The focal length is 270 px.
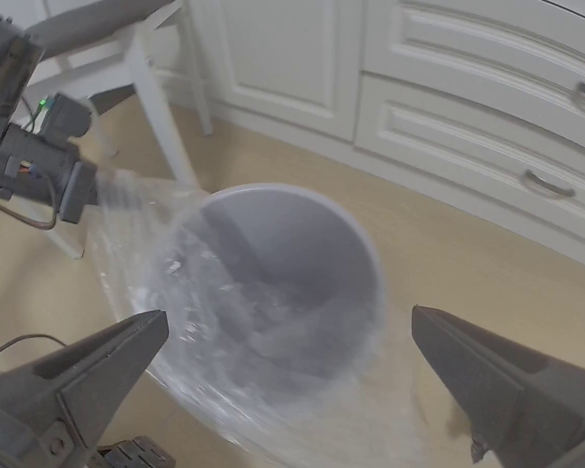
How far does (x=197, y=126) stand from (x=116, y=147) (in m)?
0.287

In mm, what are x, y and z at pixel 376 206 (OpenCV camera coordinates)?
(187, -58, 577)

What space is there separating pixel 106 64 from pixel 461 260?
26.28 inches

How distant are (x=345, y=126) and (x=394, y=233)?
0.250m

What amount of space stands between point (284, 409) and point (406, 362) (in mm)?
307

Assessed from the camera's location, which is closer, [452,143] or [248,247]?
[248,247]

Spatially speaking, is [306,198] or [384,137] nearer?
[306,198]

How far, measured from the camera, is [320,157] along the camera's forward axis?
0.670m

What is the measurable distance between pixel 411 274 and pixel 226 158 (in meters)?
0.528

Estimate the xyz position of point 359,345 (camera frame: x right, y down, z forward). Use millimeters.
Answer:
(54, 91, 211)

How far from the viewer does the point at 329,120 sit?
0.556 meters

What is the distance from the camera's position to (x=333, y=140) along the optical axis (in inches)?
23.84

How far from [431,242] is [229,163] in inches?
20.50

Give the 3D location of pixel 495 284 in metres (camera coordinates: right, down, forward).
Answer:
(0.395, 0.114, 0.457)

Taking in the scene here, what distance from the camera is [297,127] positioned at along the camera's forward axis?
636 mm

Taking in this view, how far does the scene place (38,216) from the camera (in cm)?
39.6

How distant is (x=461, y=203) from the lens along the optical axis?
53.5 cm

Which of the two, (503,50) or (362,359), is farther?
(503,50)

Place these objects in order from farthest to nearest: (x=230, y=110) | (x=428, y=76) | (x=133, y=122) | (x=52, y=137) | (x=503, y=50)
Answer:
(x=133, y=122)
(x=230, y=110)
(x=428, y=76)
(x=503, y=50)
(x=52, y=137)

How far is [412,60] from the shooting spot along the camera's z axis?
0.351m

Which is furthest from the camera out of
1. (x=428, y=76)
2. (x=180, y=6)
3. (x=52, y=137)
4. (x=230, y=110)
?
(x=230, y=110)

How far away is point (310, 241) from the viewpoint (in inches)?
13.21

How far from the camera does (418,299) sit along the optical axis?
460 mm
